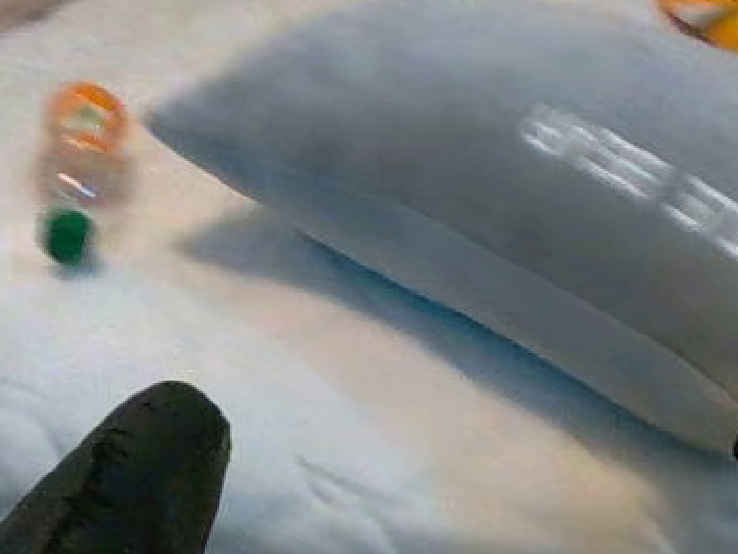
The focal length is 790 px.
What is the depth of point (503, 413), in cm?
40.9
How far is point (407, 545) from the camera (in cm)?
38.4
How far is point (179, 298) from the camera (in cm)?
47.4
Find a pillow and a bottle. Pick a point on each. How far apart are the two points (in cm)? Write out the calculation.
Pillow: at (652, 207), depth ≈ 32.5 cm
Bottle: at (87, 163), depth ≈ 51.3 cm
Difference across the image ≈ 32.4 cm
Depth difference = 51.3 - 32.5 = 18.8 cm
Total distance = √(difference across the image² + depth difference²) = √(32.4² + 18.8²) = 37.5 cm
